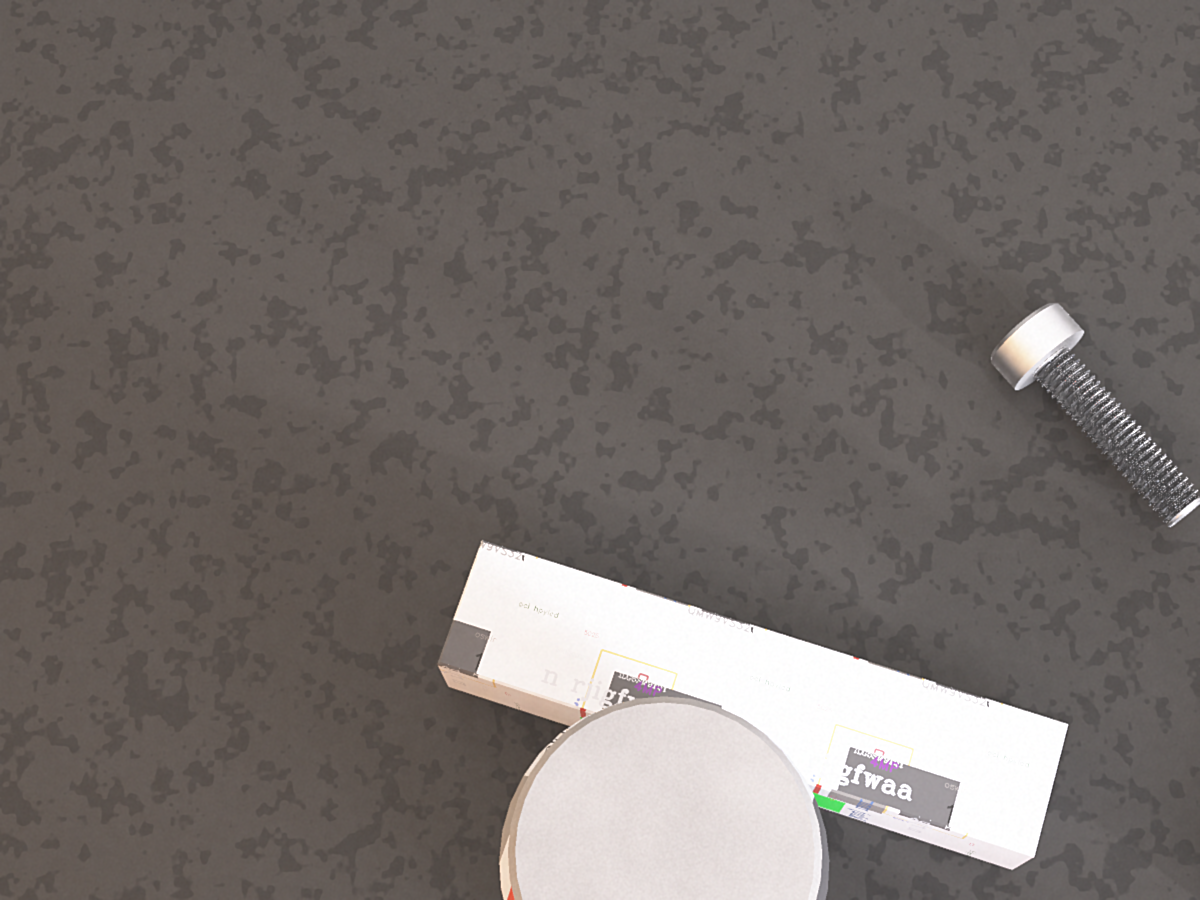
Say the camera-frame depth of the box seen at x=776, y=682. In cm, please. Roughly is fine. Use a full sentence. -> The depth of the box seen at x=776, y=682 is 60 centimetres.
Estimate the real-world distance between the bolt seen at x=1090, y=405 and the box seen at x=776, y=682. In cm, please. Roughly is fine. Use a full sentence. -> distance from the bolt seen at x=1090, y=405 to the box seen at x=776, y=682 is roughly 15 centimetres
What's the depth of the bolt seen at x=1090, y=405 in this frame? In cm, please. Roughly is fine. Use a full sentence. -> Relative to the camera, the bolt seen at x=1090, y=405 sits at a depth of 65 centimetres.
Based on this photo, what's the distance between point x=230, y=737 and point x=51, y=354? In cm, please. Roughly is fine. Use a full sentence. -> The segment joining point x=230, y=737 and point x=51, y=354 has a length of 16 centimetres.
